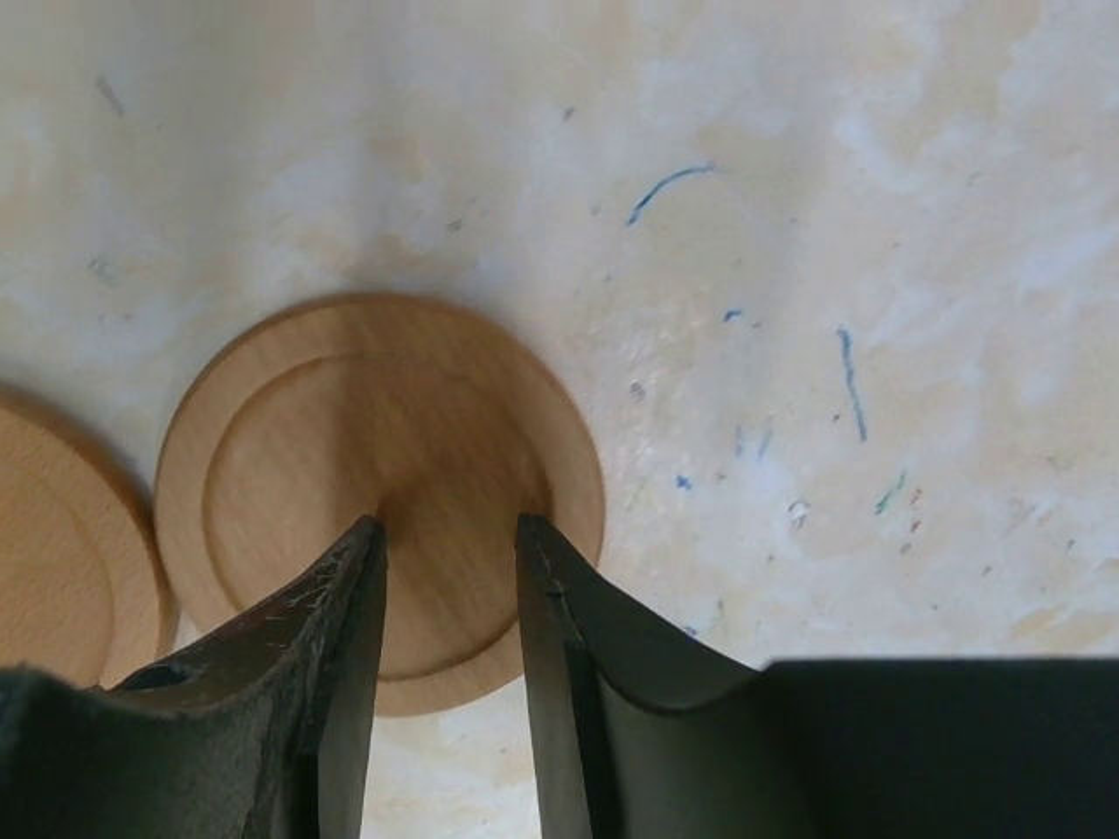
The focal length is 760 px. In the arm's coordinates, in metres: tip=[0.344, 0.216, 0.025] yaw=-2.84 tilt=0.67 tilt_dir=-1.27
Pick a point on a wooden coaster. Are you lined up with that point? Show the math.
Wooden coaster: pixel (380, 409)
Where the gripper would land if it went straight down: (456, 521)
Error right in the image ≈ -0.015 m
Error up in the image ≈ 0.023 m
Image right, in the arm's axes = (cos(yaw), sin(yaw)) = (cos(-2.84), sin(-2.84)) = (-0.955, -0.297)
Image up, in the arm's axes = (-sin(yaw), cos(yaw)) = (0.297, -0.955)
Move = error right × image right + error up × image up = -0.015 × (-0.955, -0.297) + 0.023 × (0.297, -0.955) = (0.021, -0.018) m
New position = tip + move = (0.344, 0.216) + (0.021, -0.018) = (0.365, 0.198) m
Distance to move = √(0.021² + (-0.018)²) = 0.028 m
Lined up (within 0.02 m)? 0.028 ≥ 0.02, so no
